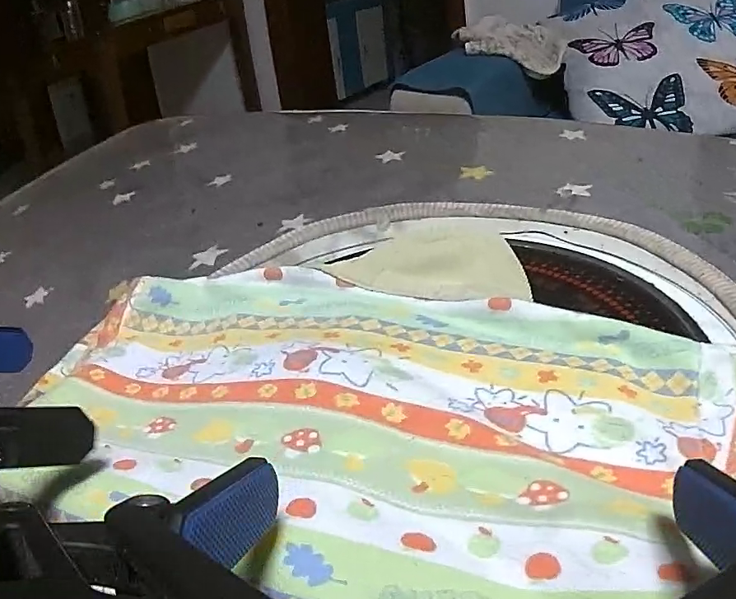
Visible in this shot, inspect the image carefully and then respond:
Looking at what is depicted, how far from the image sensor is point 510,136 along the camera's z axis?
474 mm

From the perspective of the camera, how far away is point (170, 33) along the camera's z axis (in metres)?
2.068

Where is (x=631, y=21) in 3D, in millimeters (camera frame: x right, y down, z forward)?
(624, -699, 1309)

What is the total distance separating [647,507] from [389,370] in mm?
101

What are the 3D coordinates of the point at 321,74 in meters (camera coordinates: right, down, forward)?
(-0.229, -0.985, 2.587)

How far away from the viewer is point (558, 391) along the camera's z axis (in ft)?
0.665

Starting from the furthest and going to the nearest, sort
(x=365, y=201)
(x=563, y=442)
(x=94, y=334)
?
(x=365, y=201) → (x=94, y=334) → (x=563, y=442)

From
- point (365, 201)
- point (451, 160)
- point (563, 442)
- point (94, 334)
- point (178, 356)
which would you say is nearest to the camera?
point (563, 442)

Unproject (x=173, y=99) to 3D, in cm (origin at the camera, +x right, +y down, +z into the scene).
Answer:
(-98.7, -97.4, 282.2)

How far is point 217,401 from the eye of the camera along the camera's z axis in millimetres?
228

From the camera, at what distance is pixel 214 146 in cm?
59.2

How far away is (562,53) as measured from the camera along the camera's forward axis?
1.387 meters

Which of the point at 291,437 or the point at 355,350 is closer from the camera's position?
the point at 291,437

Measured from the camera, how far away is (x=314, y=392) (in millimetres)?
212

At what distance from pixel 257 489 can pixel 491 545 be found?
7.1cm

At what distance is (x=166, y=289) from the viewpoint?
0.302 meters

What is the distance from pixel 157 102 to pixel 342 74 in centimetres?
97.2

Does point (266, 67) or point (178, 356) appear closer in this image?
point (178, 356)

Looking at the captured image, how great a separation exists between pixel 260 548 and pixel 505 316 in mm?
134

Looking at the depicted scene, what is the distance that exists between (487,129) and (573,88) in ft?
3.233

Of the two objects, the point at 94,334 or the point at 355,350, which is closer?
the point at 355,350

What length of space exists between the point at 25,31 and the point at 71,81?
564 millimetres

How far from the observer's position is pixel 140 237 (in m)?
0.424
